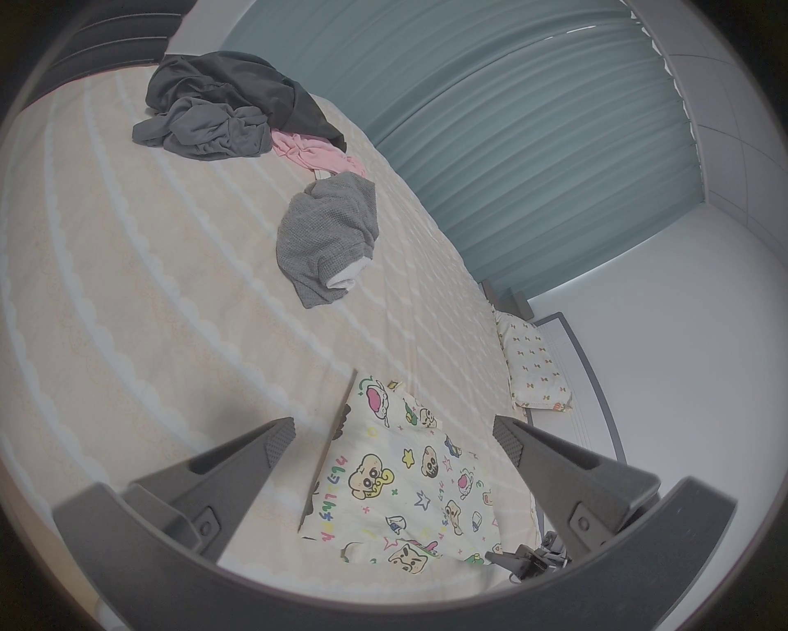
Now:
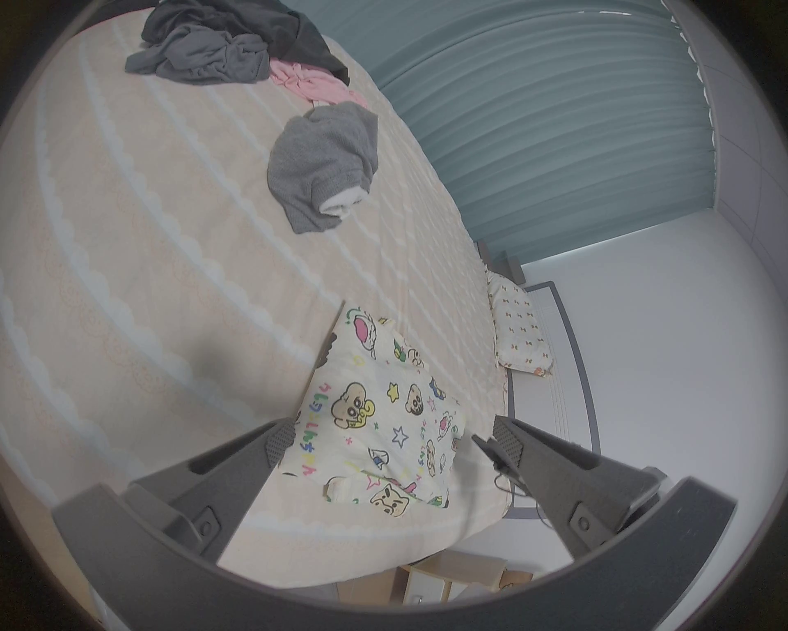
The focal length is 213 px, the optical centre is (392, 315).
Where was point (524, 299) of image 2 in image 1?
[535, 334]
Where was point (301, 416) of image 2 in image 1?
[319, 487]
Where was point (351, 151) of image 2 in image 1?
[352, 226]
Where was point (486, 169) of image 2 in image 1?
[482, 212]
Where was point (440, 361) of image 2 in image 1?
[454, 414]
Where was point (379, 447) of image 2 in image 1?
[396, 514]
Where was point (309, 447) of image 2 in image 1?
[328, 517]
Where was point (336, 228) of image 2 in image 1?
[343, 298]
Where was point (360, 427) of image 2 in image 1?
[376, 496]
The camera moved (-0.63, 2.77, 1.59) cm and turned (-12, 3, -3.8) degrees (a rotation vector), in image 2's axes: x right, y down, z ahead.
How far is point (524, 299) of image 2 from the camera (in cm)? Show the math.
In image 1: (535, 334)
Lens distortion: too large to triangulate
Depth by eye ≈ 129.8 cm
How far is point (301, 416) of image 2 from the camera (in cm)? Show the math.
In image 1: (319, 487)
Lens distortion: too large to triangulate
Depth by eye ≈ 16.5 cm
